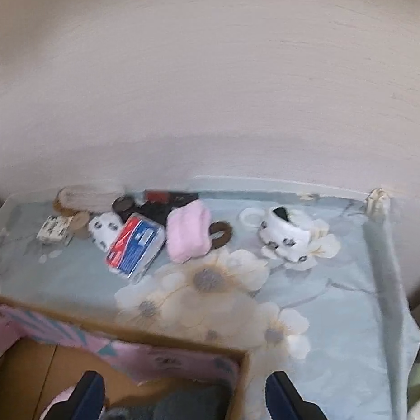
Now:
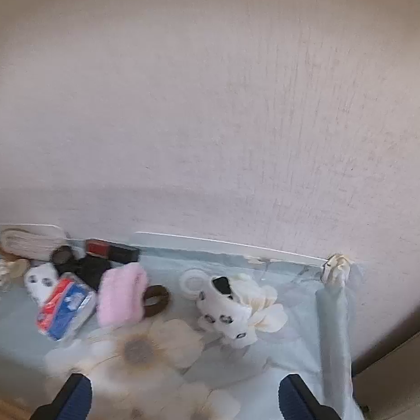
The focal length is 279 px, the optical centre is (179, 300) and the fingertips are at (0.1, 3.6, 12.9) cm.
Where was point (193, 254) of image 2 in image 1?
[249, 194]
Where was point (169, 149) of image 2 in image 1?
[224, 98]
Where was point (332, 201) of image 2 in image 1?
[369, 139]
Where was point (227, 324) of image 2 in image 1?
[290, 247]
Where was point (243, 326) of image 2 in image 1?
[304, 249]
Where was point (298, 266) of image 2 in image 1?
[344, 201]
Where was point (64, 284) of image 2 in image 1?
[133, 223]
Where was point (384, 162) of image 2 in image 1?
[408, 102]
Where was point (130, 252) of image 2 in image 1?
[190, 196]
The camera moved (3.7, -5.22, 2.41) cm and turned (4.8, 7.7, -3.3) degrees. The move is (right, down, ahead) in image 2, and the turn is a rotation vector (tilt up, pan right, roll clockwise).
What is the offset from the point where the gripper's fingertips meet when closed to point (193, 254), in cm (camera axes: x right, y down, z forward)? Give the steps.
Same point in image 1: (249, 194)
Lens distortion: too large to triangulate
Depth by eye ≈ 34.7 cm
Right of the camera = (x - centre x) · depth / focal length = (193 - 179) · 34.7 / 279 = 1.7 cm
Down from the camera = (y - centre y) · depth / focal length = (254 - 300) · 34.7 / 279 = -5.7 cm
From the fingertips = (right, down, depth) - fingertips = (1.7, -5.7, 34.7) - (0.1, 3.6, 12.9) = (1.6, -9.3, 21.8) cm
Between the fingers? no
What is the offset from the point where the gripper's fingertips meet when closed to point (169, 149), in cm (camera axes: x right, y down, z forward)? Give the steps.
Same point in image 1: (224, 98)
Lens distortion: too large to triangulate
Depth by eye ≈ 23.8 cm
Right of the camera ≈ -1.0 cm
Down from the camera ≈ -14.4 cm
From the fingertips = (right, down, depth) - fingertips = (-1.0, -14.4, 23.8) - (0.1, 3.6, 12.9) = (-1.1, -18.0, 10.9) cm
Between the fingers? no
